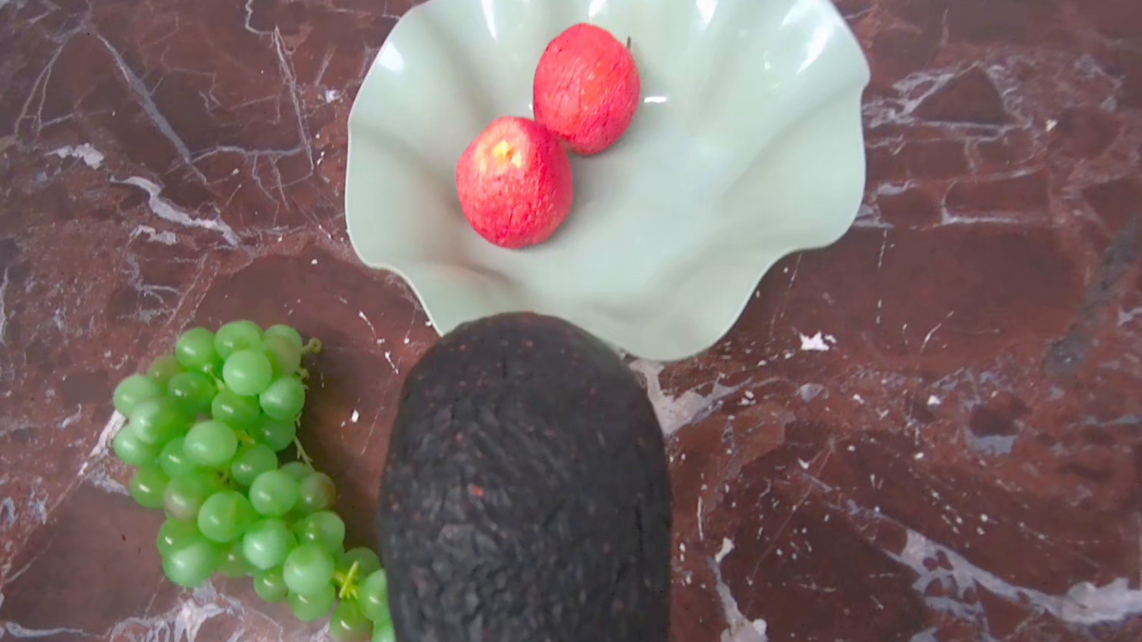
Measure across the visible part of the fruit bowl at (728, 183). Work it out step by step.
True span ~ 21.8 cm
Edges: (349, 130), (863, 153)
Apparent span = sqrt((863 - 349)**2 + (153 - 130)**2) = 515 px
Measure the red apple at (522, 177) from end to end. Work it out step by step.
True span ~ 5.4 cm
Edges: (473, 227), (559, 141)
Apparent span = sqrt((559 - 473)**2 + (227 - 141)**2) = 122 px
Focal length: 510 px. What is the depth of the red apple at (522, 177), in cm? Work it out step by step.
Depth = focal length * true span / apparent span = 510 * 5.4 / 122 = 22.6 cm
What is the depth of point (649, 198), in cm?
27.0
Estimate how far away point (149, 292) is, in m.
0.31
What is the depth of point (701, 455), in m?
0.23
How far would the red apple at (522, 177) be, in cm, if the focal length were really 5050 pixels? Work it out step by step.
Depth = focal length * true span / apparent span = 5050 * 5.4 / 122 = 223.5 cm
